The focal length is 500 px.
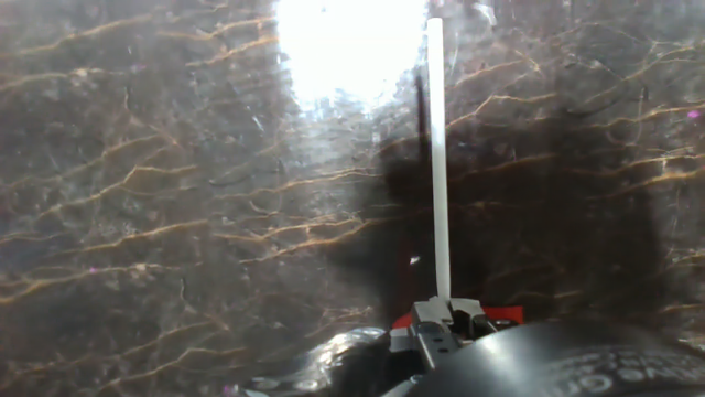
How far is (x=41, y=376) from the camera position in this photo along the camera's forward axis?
403mm

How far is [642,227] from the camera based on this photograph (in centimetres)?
36.2

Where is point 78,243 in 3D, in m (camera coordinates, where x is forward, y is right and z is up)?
(0.377, -0.211, -0.031)

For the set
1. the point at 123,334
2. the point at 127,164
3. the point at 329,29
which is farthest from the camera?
the point at 123,334

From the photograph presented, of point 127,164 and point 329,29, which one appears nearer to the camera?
point 329,29

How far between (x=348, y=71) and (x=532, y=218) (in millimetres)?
169

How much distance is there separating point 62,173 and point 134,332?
13.2cm

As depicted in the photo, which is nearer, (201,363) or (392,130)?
(392,130)

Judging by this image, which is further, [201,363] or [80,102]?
[201,363]

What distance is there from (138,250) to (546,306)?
31.0 centimetres

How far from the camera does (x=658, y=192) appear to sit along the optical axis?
14.04 inches

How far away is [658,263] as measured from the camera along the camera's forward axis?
36.8 cm

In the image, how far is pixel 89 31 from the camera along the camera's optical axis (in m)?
0.344

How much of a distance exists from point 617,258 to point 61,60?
0.422 metres

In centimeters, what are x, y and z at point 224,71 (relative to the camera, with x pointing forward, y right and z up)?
(34.7, -9.4, 9.1)

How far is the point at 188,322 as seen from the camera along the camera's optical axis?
15.30 inches

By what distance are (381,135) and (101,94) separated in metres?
0.199

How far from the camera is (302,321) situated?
1.266 feet

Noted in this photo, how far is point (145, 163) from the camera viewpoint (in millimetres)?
362

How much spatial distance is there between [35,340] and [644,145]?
0.482 meters

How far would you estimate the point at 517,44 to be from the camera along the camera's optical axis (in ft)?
1.110

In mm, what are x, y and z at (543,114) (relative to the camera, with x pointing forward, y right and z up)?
(347, 128, 61)

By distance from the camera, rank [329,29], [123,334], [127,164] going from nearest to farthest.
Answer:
[329,29]
[127,164]
[123,334]
